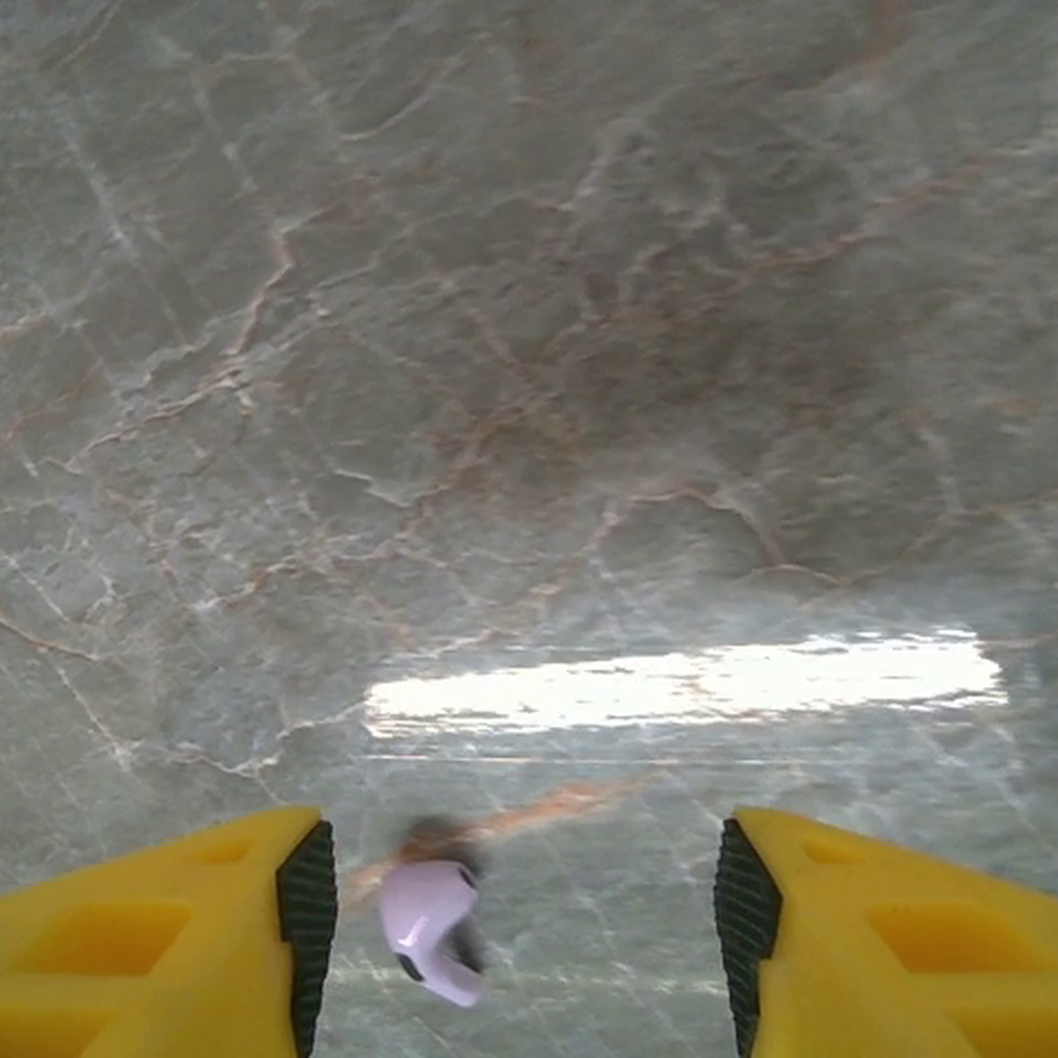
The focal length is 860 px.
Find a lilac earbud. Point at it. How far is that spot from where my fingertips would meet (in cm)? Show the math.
Where the fingertips would meet: at (525, 845), depth ≈ 9.3 cm
Lilac earbud: at (428, 898), depth ≈ 14.2 cm
Forward = object depth − fingertip depth = 14.2 − 9.3 = 4.9 cm
Right of the fingertips ≈ -1.6 cm
Down from the fingertips ≈ 2.7 cm
Total distance = √(forward² + right² + down²) = √(4.9² + (-1.6)² + 2.7²) = 5.8 cm
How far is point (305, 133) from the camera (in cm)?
11.2
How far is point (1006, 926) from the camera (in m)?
0.066
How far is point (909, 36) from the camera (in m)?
0.095
